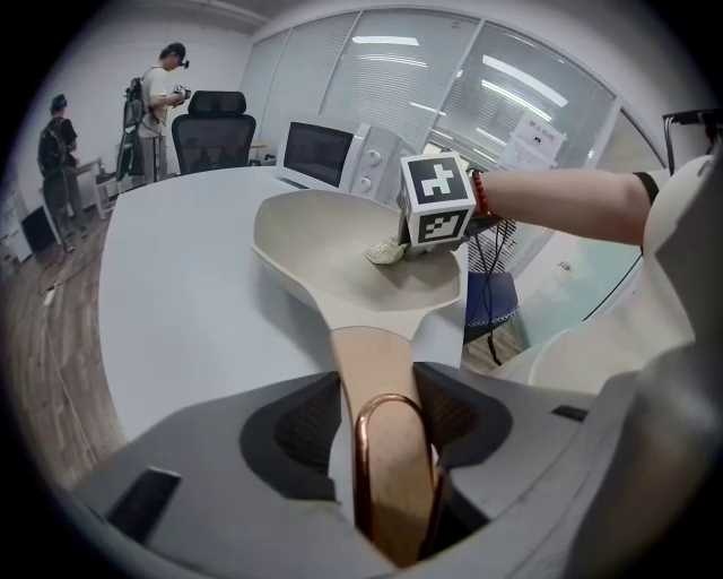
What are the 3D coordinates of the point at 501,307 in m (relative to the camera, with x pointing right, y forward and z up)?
(0.305, 0.350, -0.054)

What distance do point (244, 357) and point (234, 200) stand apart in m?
0.44

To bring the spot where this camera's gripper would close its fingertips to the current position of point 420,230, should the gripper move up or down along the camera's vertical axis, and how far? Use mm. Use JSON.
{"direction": "up", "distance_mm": 113}

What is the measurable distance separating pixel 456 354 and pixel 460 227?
19.1cm

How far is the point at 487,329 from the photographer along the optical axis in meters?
0.33

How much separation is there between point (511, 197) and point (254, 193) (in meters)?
0.61

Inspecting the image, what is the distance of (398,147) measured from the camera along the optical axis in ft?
1.25

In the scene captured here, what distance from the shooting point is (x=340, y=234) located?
35.0 centimetres

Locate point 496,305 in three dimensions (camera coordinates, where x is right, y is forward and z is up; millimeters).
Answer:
(297, 358, -52)

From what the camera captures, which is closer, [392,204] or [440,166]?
[440,166]

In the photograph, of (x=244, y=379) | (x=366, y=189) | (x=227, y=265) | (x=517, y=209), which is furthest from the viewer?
(x=366, y=189)

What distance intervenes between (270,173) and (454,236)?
31.03 inches

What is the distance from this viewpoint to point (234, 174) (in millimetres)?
482

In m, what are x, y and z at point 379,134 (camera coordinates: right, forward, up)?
(0.015, 0.359, 0.395)

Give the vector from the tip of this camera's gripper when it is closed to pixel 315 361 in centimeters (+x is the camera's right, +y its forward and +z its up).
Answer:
(-7.3, 6.7, -3.3)

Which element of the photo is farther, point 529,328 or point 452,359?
point 529,328

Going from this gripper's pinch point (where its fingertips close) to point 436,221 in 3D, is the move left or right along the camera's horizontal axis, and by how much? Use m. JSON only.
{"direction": "right", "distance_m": 0.057}

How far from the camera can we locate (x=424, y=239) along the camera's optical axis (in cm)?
19.4

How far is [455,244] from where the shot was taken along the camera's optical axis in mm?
223

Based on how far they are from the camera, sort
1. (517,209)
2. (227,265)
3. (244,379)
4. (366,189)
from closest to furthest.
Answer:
(244,379) → (517,209) → (227,265) → (366,189)

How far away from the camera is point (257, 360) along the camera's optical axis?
0.15 m

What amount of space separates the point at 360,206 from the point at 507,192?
0.907 ft

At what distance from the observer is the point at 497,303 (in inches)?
14.28

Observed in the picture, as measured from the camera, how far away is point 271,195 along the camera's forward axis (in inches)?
17.35

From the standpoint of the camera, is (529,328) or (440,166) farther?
(529,328)

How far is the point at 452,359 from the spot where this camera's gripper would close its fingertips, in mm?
178

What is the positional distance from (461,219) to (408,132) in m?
1.39
